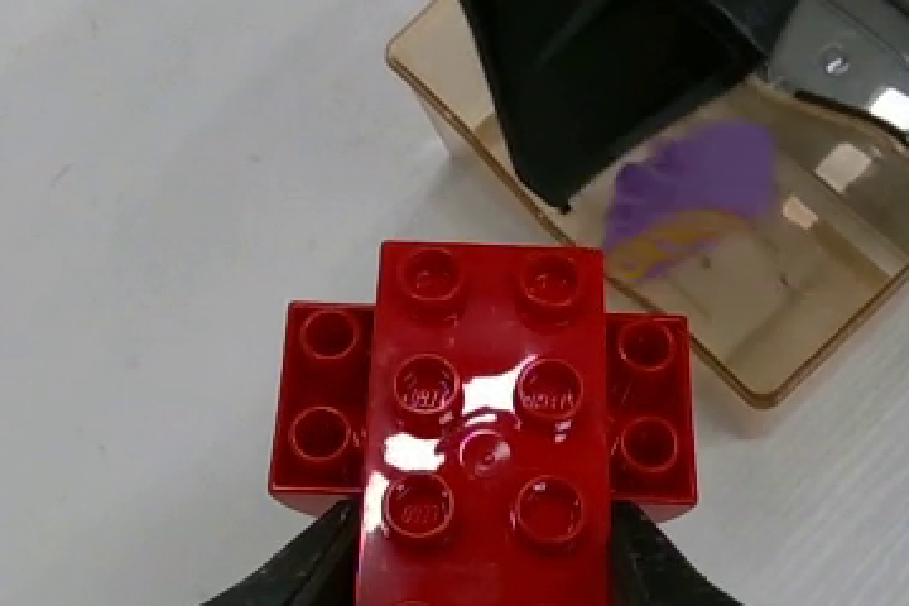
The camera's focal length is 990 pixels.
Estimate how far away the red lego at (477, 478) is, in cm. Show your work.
Actual size ≈ 6.0 cm
Opposite edges: (271, 475), (692, 483)
Size in pixels = sqrt((692 - 271)^2 + (483 - 475)^2) = 421 px
Depth = focal length * actual size / size in pixels = 990 * 6.0 / 421 = 14.1 cm
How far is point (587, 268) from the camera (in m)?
0.14
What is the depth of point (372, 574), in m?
0.12
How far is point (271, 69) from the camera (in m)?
0.38
